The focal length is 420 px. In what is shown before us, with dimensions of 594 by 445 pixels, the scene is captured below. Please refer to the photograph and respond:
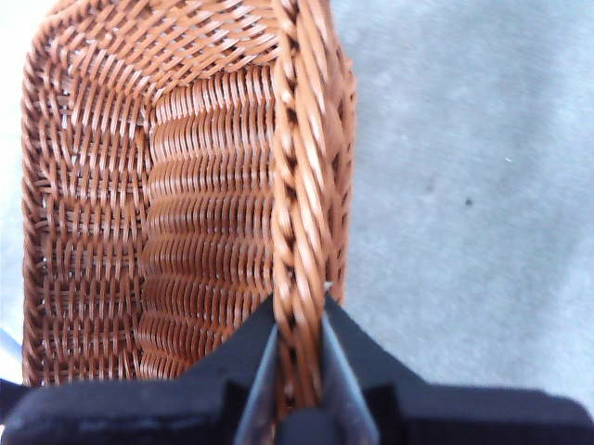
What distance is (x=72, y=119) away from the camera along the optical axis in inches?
9.27

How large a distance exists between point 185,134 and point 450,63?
170mm

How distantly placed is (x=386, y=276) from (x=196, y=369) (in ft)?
0.641

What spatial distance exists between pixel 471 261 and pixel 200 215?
15.8 centimetres

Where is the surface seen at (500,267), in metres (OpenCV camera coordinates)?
(0.112, 0.026, 0.240)

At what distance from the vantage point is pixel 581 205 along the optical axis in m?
0.228

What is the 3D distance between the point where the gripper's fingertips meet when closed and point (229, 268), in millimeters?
78

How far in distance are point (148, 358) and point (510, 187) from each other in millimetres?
225

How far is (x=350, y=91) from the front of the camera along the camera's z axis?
144 mm

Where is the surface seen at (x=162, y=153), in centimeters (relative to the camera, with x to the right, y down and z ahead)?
(-8.4, -4.0, 25.0)

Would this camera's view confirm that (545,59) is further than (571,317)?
Yes

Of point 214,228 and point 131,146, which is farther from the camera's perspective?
point 131,146

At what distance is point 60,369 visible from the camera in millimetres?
218

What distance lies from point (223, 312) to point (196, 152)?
9.0 centimetres

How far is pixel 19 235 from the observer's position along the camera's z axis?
0.413 metres

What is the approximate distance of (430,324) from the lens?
9.91 inches

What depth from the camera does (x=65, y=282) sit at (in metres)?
0.229

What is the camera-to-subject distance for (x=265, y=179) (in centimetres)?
20.1

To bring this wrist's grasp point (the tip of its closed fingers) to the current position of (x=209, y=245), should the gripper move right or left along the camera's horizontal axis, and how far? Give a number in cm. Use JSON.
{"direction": "left", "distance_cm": 4.8}

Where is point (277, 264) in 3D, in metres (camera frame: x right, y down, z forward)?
(-0.007, 0.011, 0.105)

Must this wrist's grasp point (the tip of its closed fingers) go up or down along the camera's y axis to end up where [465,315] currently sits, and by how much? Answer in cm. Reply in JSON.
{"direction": "down", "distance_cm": 2.9}

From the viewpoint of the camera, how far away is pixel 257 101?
21.4cm

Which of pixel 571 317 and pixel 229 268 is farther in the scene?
pixel 571 317

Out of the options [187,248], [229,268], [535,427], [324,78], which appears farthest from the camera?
[187,248]

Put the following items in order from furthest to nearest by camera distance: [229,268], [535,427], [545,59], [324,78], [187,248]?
[545,59]
[187,248]
[229,268]
[324,78]
[535,427]

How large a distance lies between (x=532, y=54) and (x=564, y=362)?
175 millimetres

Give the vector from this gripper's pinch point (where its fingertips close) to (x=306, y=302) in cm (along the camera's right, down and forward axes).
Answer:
(0.1, -0.6, -3.2)
